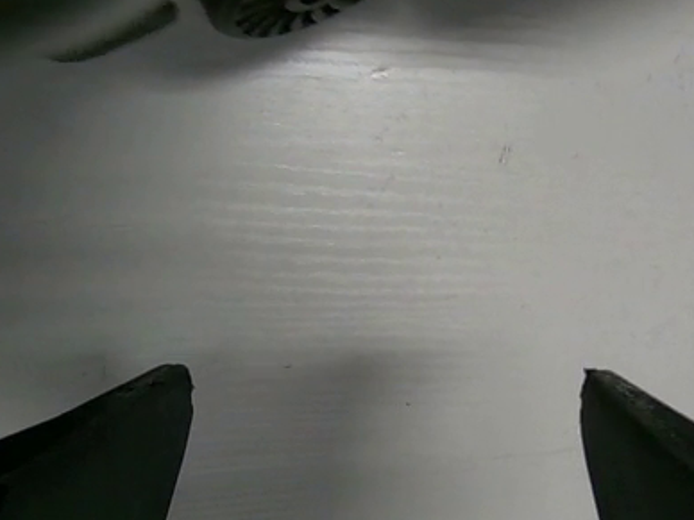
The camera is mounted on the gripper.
the desk located at column 564, row 192 observed depth - 23.7 cm
the surface at column 476, row 452 distance to camera - 25.1 cm
estimated depth of the surface at column 283, row 356 - 23.0 cm
the surface at column 639, row 213 depth estimate - 24.5 cm
the surface at column 152, row 201 distance to camera - 21.3 cm
camera-to-surface at column 274, row 365 distance - 23.0 cm
